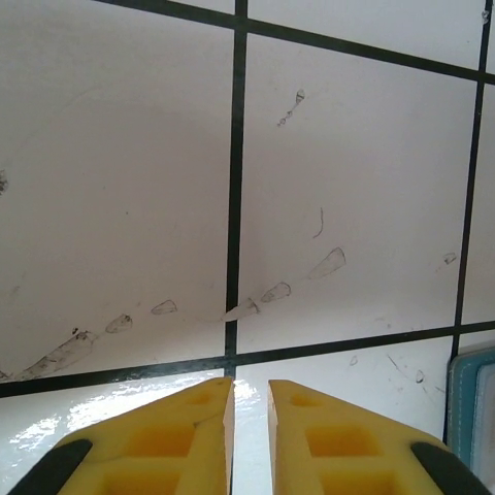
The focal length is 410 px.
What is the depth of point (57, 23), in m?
0.098
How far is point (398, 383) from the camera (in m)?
0.157
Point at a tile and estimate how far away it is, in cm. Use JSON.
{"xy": [369, 157], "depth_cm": 13.9}
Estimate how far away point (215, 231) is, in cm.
12.0
